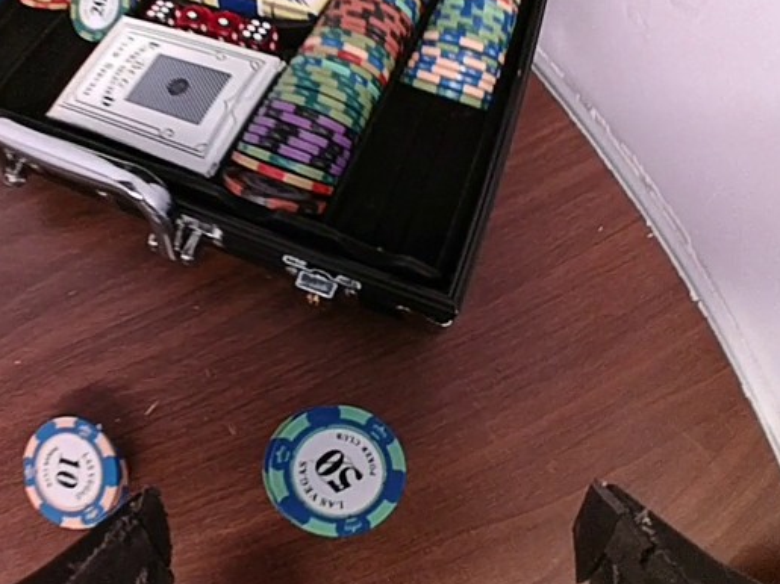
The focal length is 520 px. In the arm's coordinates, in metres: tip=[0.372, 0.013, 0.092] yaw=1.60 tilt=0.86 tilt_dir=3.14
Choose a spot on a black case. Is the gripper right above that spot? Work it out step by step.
Black case: pixel (383, 232)
Where the gripper would land: (372, 511)
Offset right in the image ≈ 0.006 m
Offset up in the image ≈ 0.102 m
Image right, in the arm's axes = (cos(yaw), sin(yaw)) = (cos(1.60), sin(1.60)) = (-0.029, 1.000)
Image up, in the arm's axes = (-sin(yaw), cos(yaw)) = (-1.000, -0.029)
Move = offset right × image right + offset up × image up = 0.006 × (-0.029, 1.000) + 0.102 × (-1.000, -0.029) = (-0.102, 0.003) m
New position = tip + move = (0.372, 0.013) + (-0.102, 0.003) = (0.270, 0.016) m
Length of the move = √((-0.102)² + 0.003²) = 0.102 m
Lined up (within 0.02 m)? 0.102 ≥ 0.02, so no
